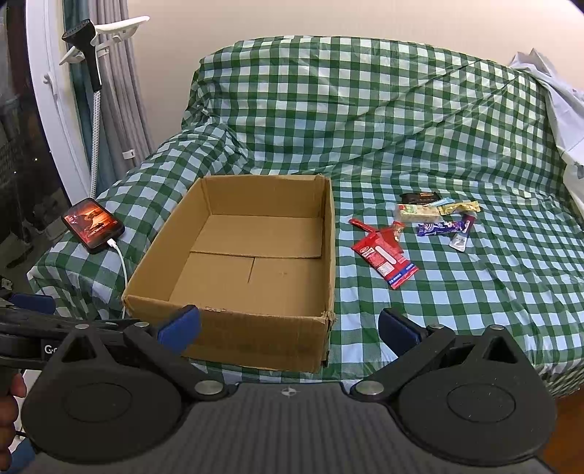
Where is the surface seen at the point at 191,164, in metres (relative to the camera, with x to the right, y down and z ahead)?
(-0.232, -0.188, 0.601)

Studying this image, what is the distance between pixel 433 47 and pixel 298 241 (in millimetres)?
735

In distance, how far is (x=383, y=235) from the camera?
0.562 meters

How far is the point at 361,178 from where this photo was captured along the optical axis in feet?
2.500

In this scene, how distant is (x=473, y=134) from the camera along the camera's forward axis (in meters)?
0.658

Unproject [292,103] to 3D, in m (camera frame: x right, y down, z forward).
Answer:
(0.008, -0.414, 0.727)

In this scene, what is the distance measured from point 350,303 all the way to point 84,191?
1177 millimetres

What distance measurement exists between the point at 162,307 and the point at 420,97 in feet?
2.690

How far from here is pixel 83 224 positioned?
1.207ft

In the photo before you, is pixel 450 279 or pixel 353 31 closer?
pixel 450 279

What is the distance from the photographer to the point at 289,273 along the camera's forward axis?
474mm

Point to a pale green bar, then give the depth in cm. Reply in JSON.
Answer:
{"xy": [418, 213], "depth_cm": 59.6}

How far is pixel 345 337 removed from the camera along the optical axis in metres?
0.394

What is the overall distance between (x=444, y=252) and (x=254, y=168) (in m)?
0.588

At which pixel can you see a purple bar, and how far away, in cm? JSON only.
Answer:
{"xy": [436, 228], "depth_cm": 58.3}

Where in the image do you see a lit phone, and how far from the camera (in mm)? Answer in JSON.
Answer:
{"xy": [93, 225], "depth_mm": 371}

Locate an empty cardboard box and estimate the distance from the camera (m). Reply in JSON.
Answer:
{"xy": [255, 339], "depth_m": 0.325}

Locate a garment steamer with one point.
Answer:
(85, 44)

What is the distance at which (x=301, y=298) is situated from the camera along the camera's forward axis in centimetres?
42.9

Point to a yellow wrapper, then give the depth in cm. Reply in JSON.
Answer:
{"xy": [459, 207], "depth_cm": 61.1}

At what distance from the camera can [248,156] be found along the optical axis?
0.807 metres

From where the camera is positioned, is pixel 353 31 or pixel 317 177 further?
pixel 353 31

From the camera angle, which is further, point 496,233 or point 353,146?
point 353,146
